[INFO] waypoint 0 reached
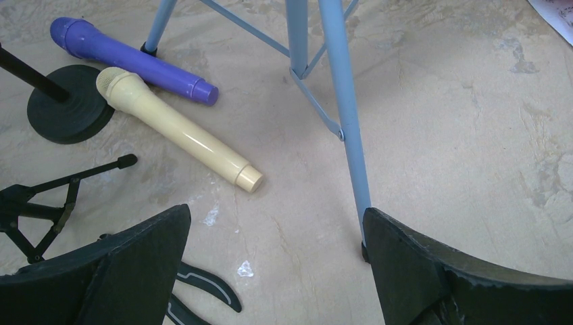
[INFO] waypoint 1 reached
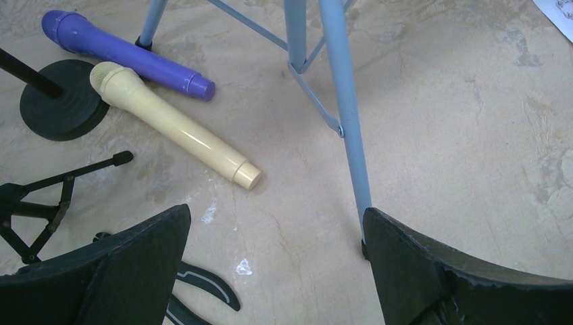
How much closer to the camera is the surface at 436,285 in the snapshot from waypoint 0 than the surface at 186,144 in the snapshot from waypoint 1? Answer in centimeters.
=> 24.6 cm
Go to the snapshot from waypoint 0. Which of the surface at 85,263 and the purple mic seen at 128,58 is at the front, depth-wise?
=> the surface at 85,263
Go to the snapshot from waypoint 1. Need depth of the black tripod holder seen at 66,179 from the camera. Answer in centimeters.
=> approximately 29.3 cm
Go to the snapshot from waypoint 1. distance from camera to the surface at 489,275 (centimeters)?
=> approximately 6.5 cm
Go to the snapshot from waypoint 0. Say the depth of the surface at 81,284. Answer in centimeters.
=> approximately 7.0 cm
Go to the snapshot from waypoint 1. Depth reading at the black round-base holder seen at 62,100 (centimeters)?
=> approximately 35.5 cm
